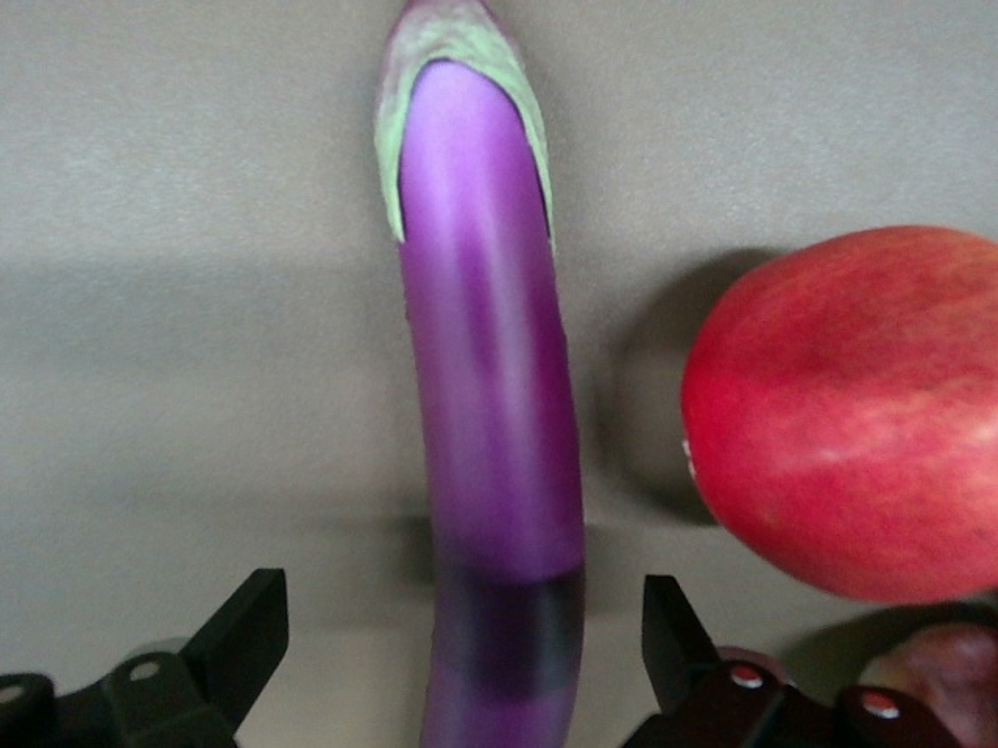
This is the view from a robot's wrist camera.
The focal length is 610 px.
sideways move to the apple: 6.9 cm right
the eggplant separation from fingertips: 7.0 cm
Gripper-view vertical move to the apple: up
